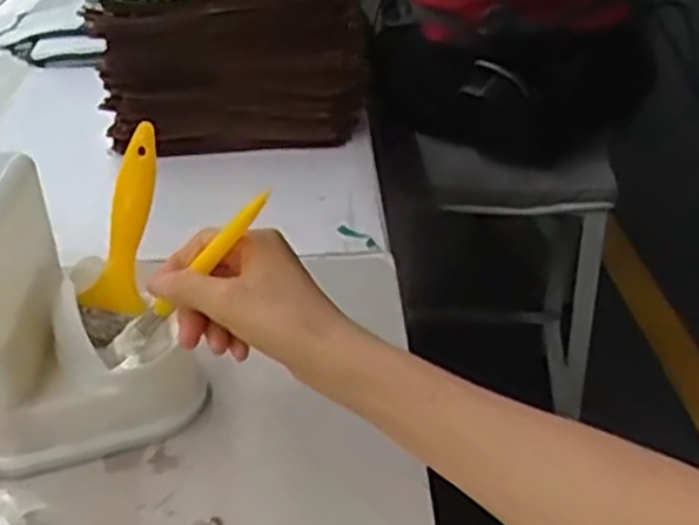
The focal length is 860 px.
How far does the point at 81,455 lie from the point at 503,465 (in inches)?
10.84

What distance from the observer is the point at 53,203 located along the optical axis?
89.7 centimetres

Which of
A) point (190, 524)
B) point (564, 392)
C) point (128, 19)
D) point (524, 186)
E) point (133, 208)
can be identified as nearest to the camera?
point (190, 524)

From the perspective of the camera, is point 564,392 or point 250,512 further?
point 564,392

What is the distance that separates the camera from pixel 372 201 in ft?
2.686

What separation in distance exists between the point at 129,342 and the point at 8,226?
10.5cm

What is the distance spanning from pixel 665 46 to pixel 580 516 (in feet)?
3.739

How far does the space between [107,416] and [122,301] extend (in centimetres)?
7.8

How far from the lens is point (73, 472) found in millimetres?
537

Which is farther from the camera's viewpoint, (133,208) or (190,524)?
(133,208)

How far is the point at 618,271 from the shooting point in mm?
2095

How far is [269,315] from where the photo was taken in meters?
0.455

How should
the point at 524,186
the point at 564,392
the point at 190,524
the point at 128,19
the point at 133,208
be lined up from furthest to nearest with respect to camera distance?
the point at 564,392 → the point at 524,186 → the point at 128,19 → the point at 133,208 → the point at 190,524

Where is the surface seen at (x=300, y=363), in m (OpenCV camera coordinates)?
(-0.026, 0.053, 0.458)

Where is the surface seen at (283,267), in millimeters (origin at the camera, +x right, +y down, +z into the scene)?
(-36, 3, 468)

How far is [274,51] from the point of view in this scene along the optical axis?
86.2cm

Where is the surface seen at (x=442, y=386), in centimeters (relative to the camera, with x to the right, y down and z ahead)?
(4.6, 6.2, 43.2)

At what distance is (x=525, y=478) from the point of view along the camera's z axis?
1.329 ft

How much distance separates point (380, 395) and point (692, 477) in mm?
147

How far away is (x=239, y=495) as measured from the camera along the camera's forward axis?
511 millimetres

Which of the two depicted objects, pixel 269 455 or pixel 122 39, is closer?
pixel 269 455

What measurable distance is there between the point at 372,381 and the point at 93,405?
0.197 meters

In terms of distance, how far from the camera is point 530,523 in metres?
0.410
